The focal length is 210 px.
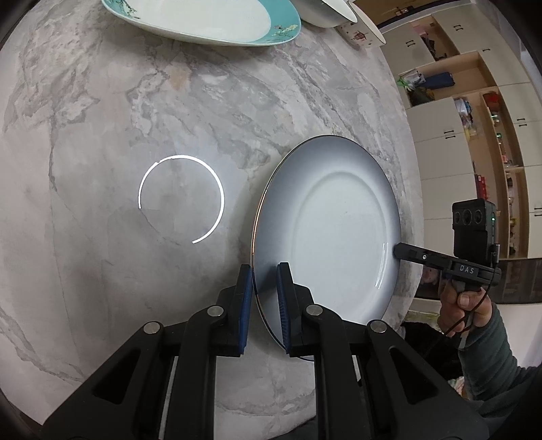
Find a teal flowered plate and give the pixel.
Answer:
(210,20)

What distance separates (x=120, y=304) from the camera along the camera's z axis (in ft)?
0.29

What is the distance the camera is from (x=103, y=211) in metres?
0.09

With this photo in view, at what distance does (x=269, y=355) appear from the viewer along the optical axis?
13.7 centimetres

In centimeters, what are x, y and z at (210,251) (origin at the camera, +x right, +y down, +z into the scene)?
(-3.2, 2.0, 11.9)

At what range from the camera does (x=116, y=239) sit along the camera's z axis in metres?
0.09

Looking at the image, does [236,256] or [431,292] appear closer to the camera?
[236,256]

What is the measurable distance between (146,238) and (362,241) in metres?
0.18

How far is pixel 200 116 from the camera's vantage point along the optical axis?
0.12 m

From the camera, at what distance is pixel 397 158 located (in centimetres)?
27.5

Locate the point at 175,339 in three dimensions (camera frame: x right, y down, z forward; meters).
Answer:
(-0.033, 0.045, 0.062)

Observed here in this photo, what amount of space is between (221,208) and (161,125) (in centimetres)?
6.3

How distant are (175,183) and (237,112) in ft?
0.22

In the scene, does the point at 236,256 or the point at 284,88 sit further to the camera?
the point at 284,88

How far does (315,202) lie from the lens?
0.496 ft

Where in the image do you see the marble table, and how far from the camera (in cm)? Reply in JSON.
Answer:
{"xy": [135, 101], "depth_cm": 9.5}

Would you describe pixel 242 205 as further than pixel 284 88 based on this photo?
No

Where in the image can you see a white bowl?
[325, 13]

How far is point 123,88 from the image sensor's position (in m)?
0.09

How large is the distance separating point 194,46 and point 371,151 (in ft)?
0.72
